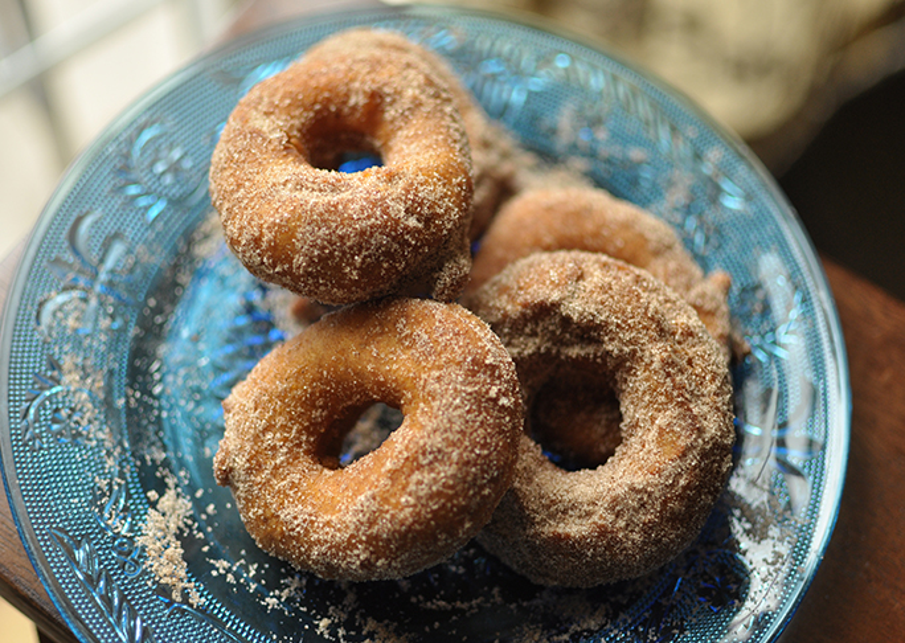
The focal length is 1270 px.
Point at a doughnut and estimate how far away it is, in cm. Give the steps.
Pixel: (650, 428)
Opposite edges: (597, 253), (621, 578)
Apparent span = √((621 − 597)² + (578 − 253)²) = 326 px
True span ≈ 7.7 cm
Distance from the camera = focal length × true span / apparent span = 1270 × 7.7 / 326 = 30.0 cm
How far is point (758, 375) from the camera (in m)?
0.340
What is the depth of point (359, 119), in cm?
30.8
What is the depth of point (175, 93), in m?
0.375
